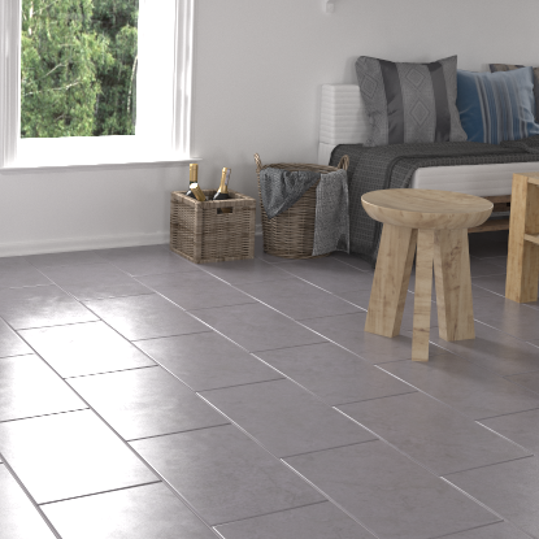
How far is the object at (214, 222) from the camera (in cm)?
486.1
